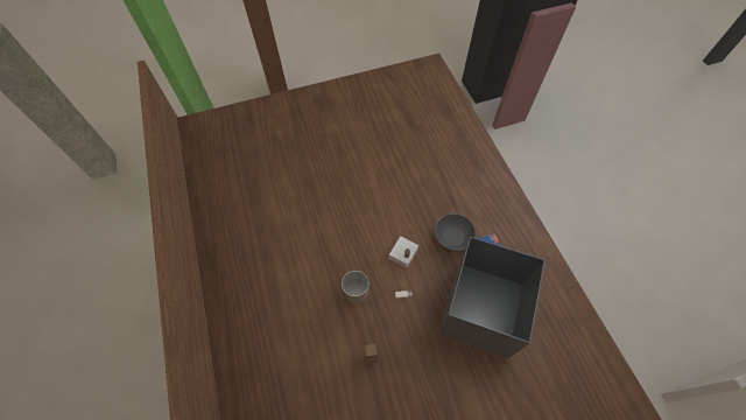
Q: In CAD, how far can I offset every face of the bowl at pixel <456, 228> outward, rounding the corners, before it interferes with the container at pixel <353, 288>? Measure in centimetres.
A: 23.1 centimetres
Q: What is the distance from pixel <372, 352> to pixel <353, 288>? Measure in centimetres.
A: 21.0 centimetres
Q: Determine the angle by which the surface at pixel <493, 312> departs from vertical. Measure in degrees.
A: 90°
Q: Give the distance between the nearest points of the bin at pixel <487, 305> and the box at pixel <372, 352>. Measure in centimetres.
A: 16.7 centimetres
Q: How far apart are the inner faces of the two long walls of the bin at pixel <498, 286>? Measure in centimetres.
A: 17.6 centimetres
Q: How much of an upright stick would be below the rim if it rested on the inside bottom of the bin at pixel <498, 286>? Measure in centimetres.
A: 16.8 centimetres
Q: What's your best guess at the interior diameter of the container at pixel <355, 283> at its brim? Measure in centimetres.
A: 6.6 centimetres
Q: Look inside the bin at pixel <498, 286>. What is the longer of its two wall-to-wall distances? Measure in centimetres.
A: 20.0 centimetres
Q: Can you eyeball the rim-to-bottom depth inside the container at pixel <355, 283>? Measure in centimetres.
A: 6.9 centimetres
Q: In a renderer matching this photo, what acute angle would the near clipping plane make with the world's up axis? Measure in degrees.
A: 60°
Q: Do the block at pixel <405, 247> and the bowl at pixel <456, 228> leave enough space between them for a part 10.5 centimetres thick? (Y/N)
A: N
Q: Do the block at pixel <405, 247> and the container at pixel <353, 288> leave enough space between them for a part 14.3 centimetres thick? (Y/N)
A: N
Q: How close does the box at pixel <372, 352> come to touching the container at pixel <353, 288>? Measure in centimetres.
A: 12.4 centimetres
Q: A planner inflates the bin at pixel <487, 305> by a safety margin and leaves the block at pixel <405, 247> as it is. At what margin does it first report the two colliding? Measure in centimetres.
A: 11.9 centimetres
